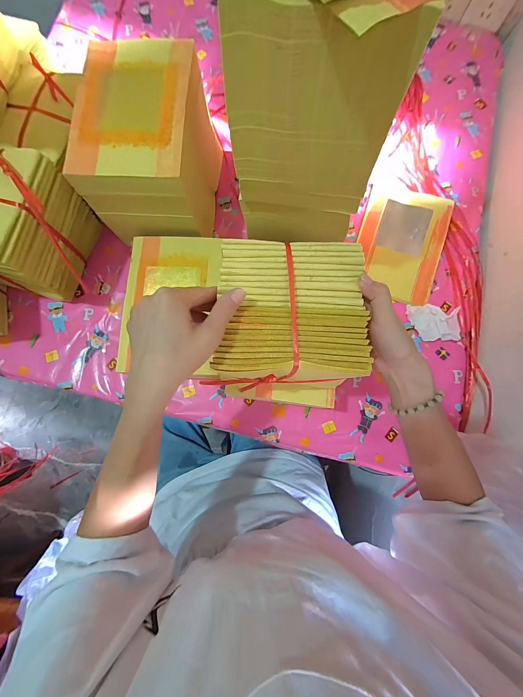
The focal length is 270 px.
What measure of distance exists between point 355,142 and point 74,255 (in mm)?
454

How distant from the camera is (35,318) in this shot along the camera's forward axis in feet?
1.568

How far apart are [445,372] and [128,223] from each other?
605 mm

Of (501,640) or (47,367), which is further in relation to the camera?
(47,367)

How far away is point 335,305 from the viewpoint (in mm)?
288

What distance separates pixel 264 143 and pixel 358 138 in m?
0.099

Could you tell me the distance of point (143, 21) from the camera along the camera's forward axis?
1.957 ft

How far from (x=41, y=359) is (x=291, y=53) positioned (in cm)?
54.7

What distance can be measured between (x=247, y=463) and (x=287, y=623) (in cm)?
38.2

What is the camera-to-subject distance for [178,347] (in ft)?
0.751

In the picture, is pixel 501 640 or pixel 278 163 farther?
pixel 278 163

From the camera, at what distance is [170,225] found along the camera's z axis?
0.449 meters

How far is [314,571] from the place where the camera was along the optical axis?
0.245 m

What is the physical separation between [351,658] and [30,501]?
4.693ft

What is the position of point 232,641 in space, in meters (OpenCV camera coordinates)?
(-0.021, 0.209, 0.189)

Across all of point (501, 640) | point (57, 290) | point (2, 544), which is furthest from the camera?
point (2, 544)

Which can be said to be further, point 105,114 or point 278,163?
point 105,114

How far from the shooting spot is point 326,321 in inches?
10.94

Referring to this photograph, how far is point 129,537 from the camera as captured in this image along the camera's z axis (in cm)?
27.9

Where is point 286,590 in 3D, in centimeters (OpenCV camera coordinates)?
(2.1, 20.7, 22.6)

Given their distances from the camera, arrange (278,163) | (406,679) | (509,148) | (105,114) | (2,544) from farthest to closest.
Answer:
(2,544)
(509,148)
(105,114)
(278,163)
(406,679)

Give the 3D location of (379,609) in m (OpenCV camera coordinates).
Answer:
(0.096, 0.211, 0.214)

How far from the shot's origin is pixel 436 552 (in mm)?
285
